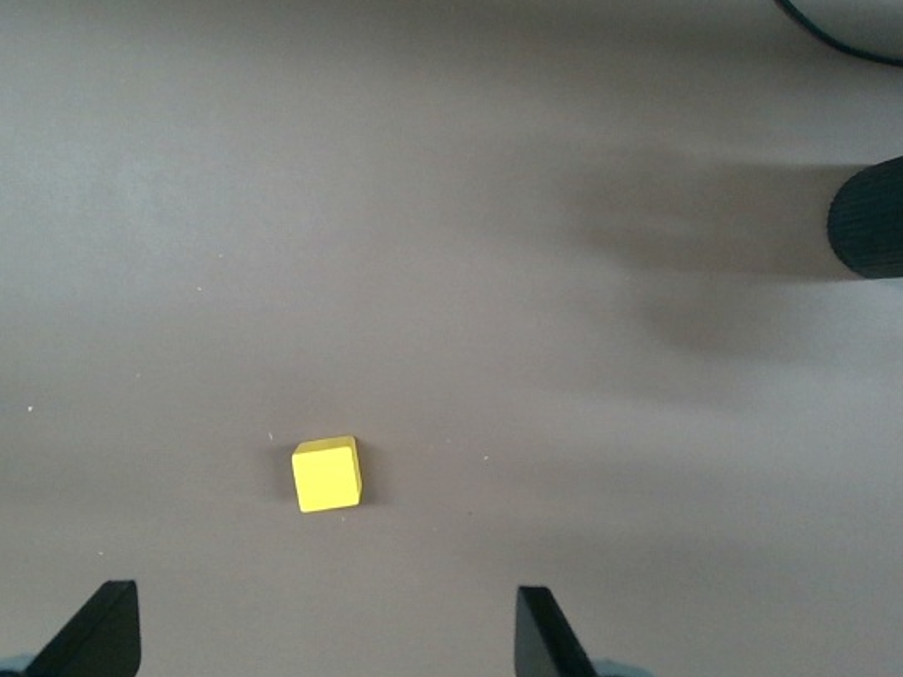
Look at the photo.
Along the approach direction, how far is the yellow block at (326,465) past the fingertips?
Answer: 36 centimetres
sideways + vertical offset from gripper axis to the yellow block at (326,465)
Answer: left 3 centimetres and down 6 centimetres
